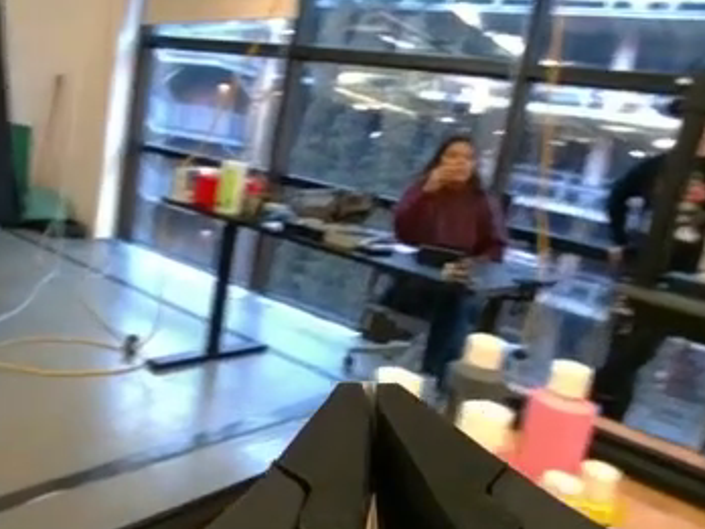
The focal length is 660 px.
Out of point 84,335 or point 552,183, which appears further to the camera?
point 552,183

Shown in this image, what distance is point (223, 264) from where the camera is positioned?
3.171 metres

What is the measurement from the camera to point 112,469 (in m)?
2.061

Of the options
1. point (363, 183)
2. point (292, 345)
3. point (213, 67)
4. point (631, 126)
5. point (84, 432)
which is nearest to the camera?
point (84, 432)

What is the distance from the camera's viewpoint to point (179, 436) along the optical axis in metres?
2.387

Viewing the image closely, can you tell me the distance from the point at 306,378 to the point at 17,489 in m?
1.632

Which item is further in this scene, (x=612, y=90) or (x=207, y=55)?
(x=207, y=55)

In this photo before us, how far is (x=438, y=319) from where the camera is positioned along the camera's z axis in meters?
2.745

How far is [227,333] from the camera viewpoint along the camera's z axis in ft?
11.923

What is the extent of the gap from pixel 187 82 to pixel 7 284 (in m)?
2.057

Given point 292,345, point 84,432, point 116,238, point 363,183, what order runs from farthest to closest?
point 116,238 → point 363,183 → point 292,345 → point 84,432

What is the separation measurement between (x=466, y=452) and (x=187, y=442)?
2435 millimetres

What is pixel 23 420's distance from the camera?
2.237 m

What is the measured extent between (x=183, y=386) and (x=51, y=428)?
2.259 feet

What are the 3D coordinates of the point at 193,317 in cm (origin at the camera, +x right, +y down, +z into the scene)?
(-94.5, 31.4, 381.3)

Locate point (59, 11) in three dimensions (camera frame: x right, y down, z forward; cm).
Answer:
(-214.8, -185.2, 472.6)

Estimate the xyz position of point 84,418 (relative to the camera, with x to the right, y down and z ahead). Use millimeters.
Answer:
(-999, 572, 2339)

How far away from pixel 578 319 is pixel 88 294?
2757 mm

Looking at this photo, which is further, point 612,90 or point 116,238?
point 116,238

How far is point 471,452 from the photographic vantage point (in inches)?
3.11

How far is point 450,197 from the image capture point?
2.748m

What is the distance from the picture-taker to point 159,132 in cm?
499.9

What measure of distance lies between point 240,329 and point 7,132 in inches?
99.34
